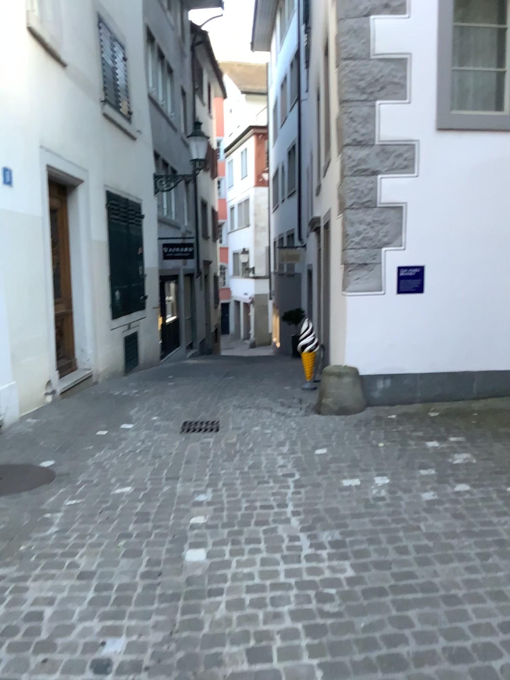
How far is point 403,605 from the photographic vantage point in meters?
2.24

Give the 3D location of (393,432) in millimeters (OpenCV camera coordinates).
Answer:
(1194, 861, 4852)

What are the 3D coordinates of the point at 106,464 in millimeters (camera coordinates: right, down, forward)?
(-1114, 999, 4270)

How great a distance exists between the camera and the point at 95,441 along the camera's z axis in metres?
4.92

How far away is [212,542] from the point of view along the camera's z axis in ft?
9.55

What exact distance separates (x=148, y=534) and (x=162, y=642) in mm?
991

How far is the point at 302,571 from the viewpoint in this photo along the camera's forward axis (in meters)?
2.56

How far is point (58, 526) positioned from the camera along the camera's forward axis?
3160 mm

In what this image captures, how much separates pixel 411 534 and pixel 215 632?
1193mm

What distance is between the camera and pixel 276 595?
2369 mm

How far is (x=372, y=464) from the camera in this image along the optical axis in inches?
157

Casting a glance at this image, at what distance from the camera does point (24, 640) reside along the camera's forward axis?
6.96 feet

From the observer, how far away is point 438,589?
2.33m

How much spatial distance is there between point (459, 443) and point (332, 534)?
6.33 feet

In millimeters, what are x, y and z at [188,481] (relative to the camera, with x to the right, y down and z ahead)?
(-448, 1018, 3885)
